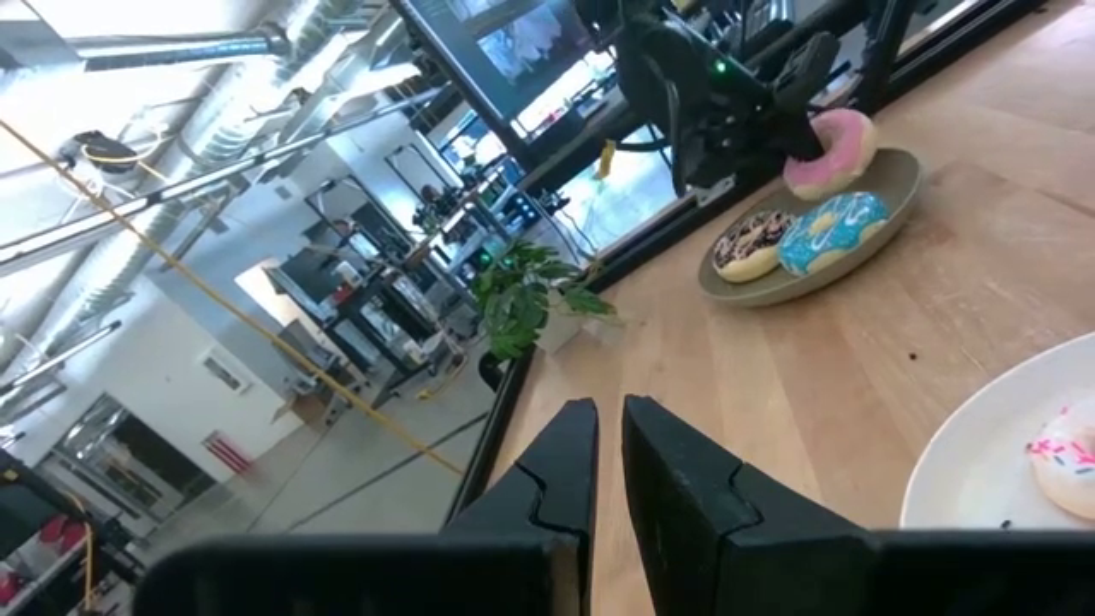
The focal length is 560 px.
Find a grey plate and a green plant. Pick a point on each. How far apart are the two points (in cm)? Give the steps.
Grey plate: at (892, 178), depth ≈ 43.3 cm
Green plant: at (526, 272), depth ≈ 65.4 cm
Gap across the image ≈ 30.4 cm
Depth gap = 65.4 − 43.3 = 22.1 cm
Distance = √(gap across the image² + depth gap²) = √(30.4² + 22.1²) = 37.6 cm
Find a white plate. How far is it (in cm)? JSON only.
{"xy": [970, 490], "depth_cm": 22.3}
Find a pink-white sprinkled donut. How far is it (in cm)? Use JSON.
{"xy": [815, 178], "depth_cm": 45.3}
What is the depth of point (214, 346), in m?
4.252
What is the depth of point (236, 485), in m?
4.296
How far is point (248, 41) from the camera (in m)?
3.261
